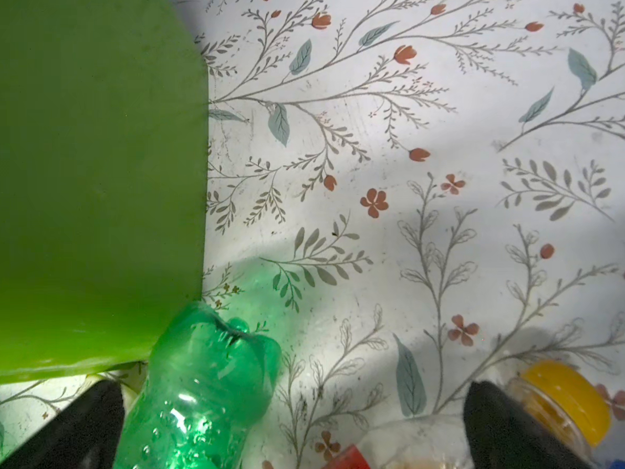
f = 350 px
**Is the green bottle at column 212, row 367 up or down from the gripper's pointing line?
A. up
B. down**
B

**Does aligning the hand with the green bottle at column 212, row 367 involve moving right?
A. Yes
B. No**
B

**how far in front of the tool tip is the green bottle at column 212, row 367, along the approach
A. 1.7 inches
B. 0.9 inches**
A

